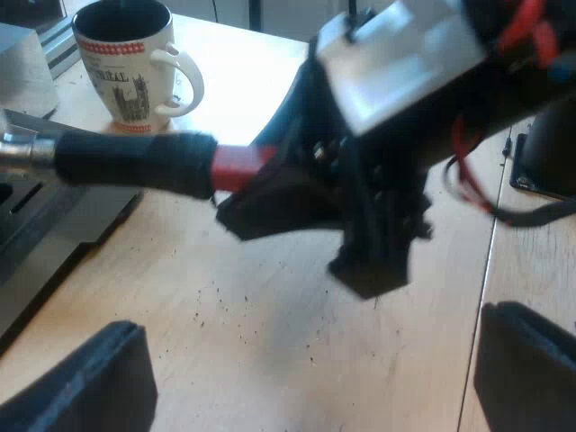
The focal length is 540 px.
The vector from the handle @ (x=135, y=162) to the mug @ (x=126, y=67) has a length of 23.4 centimetres.
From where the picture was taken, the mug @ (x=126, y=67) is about 45.0 centimetres away.
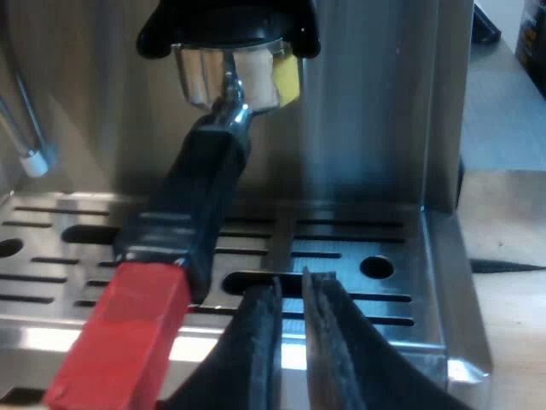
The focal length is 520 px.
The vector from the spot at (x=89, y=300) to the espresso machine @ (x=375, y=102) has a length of 19.5 centimetres.
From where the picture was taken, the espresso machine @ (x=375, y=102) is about 30.5 centimetres away.
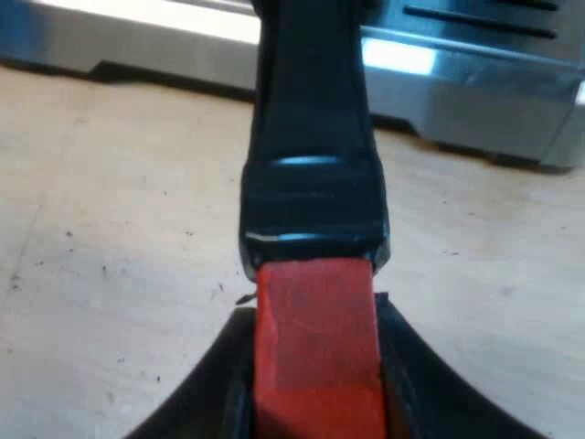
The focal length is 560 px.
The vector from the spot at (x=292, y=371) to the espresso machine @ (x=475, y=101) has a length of 19.5 centimetres.
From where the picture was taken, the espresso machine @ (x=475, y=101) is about 24.7 centimetres away.
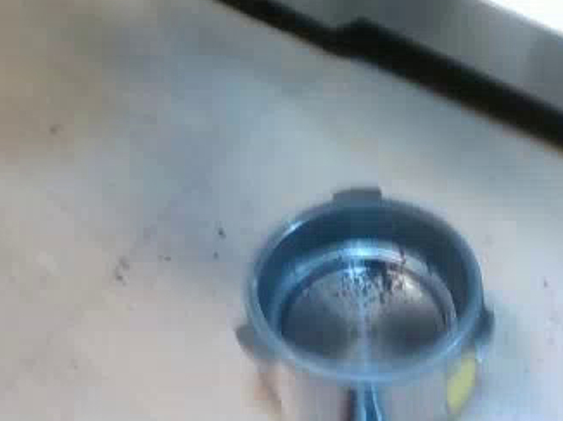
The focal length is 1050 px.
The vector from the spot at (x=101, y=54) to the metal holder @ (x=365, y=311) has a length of 14.8 centimetres.
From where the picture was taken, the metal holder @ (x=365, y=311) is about 28.1 centimetres away.
